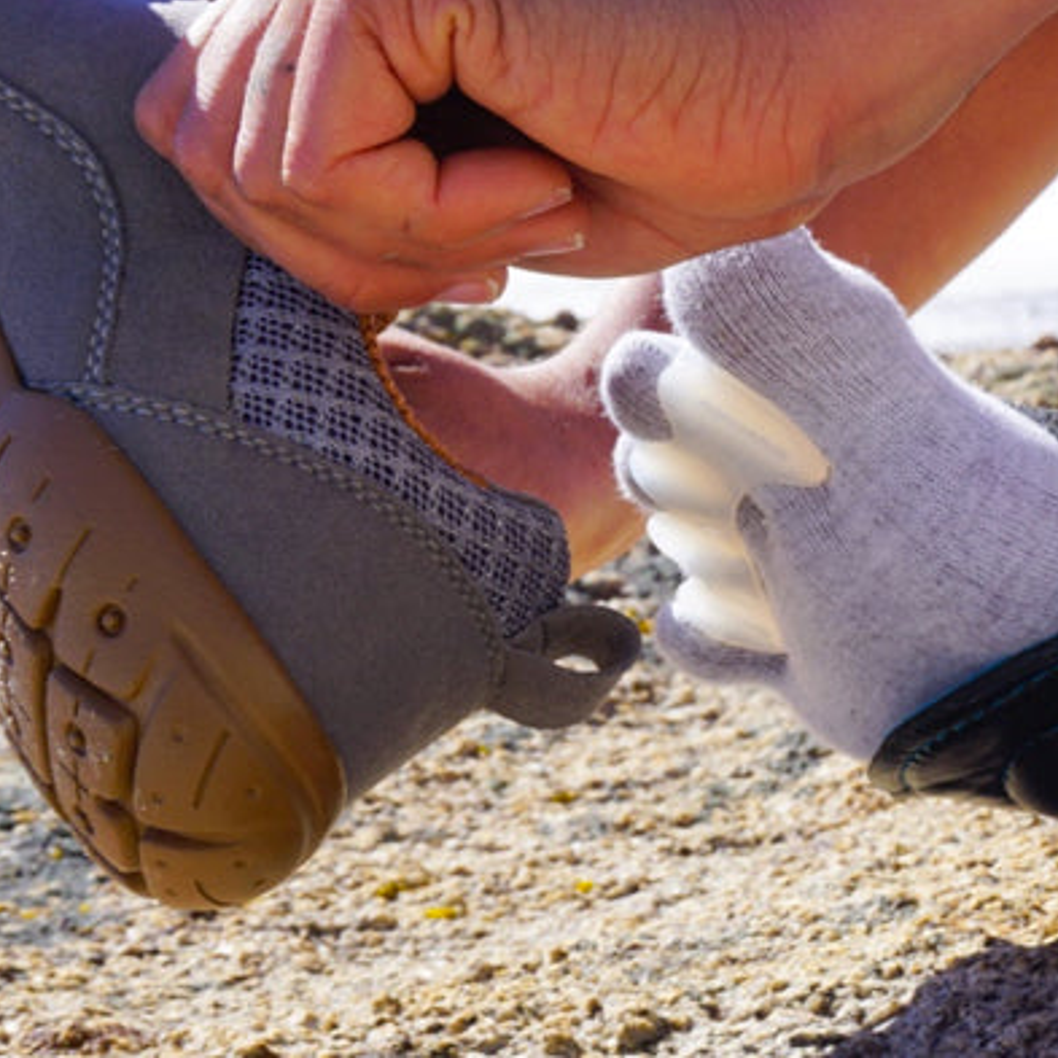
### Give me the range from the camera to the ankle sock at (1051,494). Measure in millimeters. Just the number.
770

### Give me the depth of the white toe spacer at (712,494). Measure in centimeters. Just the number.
75.3

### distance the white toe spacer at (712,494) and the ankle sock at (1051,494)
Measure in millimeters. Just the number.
78

